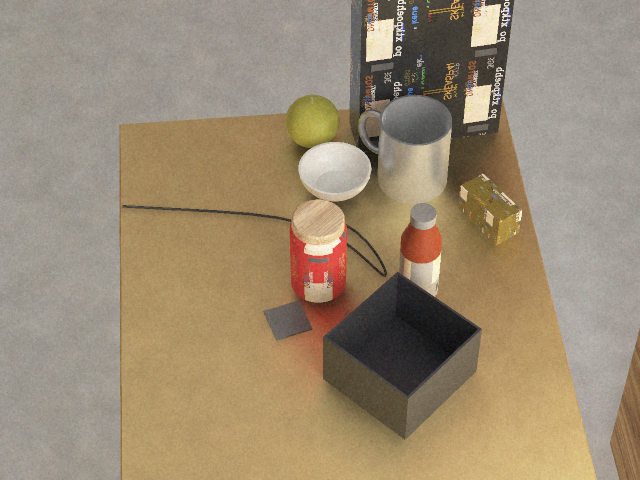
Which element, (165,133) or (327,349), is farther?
(165,133)

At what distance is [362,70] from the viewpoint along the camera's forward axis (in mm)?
1869

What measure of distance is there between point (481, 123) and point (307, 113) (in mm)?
237

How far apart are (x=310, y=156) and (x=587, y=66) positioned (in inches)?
65.37

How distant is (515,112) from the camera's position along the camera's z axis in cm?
334.7

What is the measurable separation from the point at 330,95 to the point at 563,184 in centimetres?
57.4

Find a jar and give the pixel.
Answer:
[318, 251]

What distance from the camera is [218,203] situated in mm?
1923

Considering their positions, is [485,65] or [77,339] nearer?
[485,65]

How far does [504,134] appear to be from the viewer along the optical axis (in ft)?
6.574

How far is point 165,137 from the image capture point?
2002 mm

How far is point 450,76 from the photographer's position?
1908 millimetres

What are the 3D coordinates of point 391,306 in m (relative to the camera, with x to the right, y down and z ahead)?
(0.086, 0.080, 1.774)

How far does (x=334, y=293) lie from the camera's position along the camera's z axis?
180.4 centimetres

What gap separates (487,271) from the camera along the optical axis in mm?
1847

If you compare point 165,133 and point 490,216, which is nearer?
point 490,216

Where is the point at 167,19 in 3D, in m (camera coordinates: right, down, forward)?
(-0.366, -0.529, 3.560)

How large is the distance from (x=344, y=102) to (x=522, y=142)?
0.414 m
